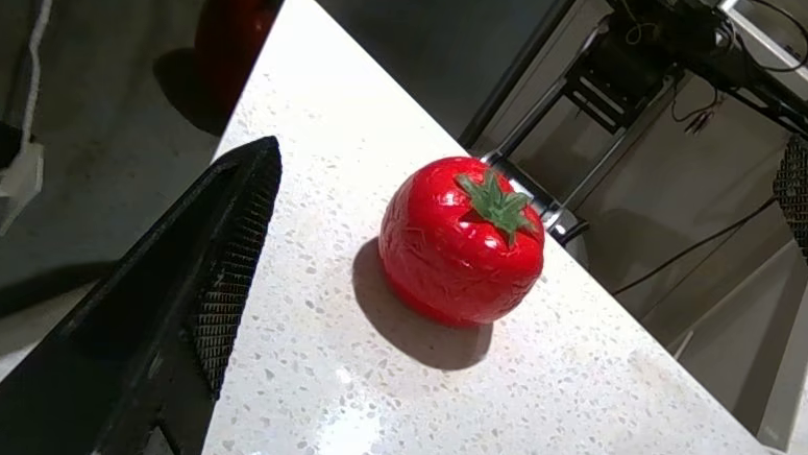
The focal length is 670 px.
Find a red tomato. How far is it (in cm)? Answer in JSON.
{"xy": [461, 241], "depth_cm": 28.3}
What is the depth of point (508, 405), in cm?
30.8
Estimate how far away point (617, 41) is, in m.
1.110
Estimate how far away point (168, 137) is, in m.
0.215
